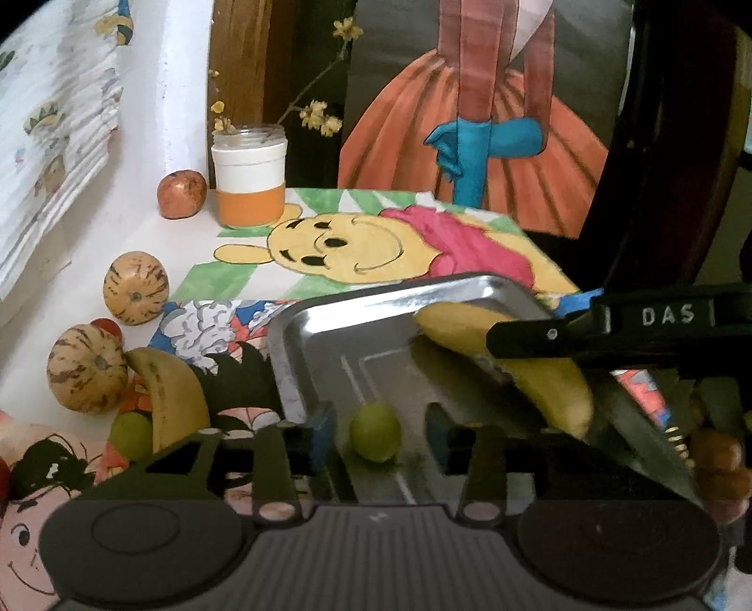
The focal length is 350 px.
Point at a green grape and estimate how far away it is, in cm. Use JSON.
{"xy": [374, 427], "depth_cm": 15.7}
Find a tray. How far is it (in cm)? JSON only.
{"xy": [353, 348], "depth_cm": 22.3}
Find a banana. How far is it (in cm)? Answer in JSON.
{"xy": [178, 403], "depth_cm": 14.1}
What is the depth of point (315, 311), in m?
0.232
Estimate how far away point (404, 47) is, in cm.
48.1
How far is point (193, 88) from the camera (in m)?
0.329
